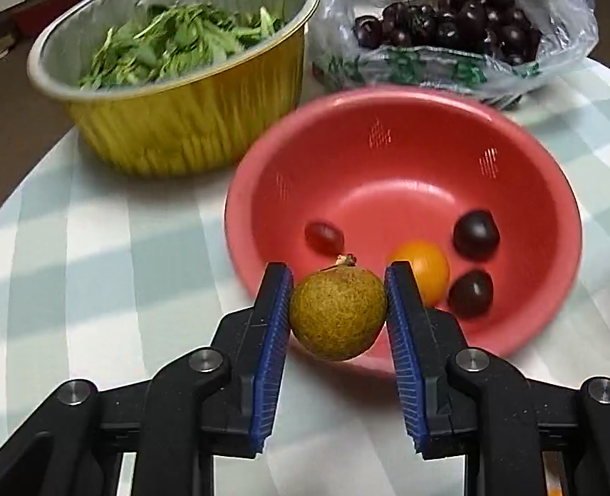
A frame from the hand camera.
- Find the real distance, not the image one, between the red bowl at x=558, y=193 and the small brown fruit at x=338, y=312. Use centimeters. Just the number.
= 18.9
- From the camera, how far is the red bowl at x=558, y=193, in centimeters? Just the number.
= 22.5
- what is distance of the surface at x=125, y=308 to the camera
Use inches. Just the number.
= 10.7
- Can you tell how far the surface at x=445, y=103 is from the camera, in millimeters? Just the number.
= 276
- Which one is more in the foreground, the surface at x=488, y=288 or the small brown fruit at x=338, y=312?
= small brown fruit at x=338, y=312
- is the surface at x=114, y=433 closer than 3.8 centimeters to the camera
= No
